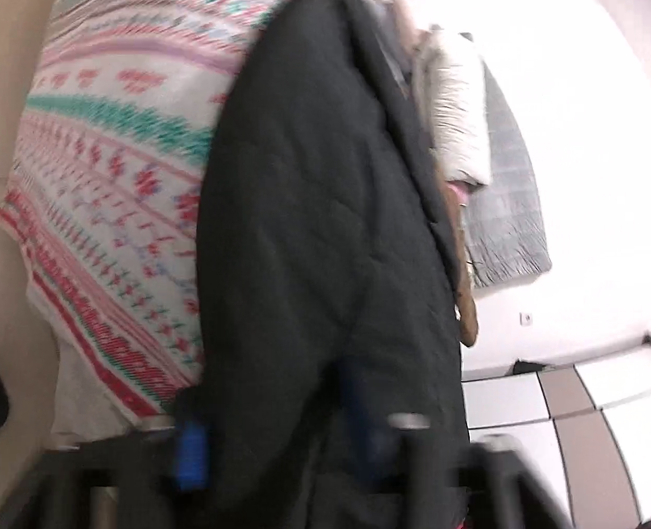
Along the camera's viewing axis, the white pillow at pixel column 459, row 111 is 141 centimetres out.
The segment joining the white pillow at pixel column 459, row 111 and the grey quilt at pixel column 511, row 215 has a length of 83 centimetres.
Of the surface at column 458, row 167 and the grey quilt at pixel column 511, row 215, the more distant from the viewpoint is the grey quilt at pixel column 511, row 215.
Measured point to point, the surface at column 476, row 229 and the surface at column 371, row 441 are 209 centimetres apart.
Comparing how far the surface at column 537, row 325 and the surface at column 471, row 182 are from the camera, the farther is the surface at column 537, row 325.
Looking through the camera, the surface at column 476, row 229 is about 190 centimetres away.
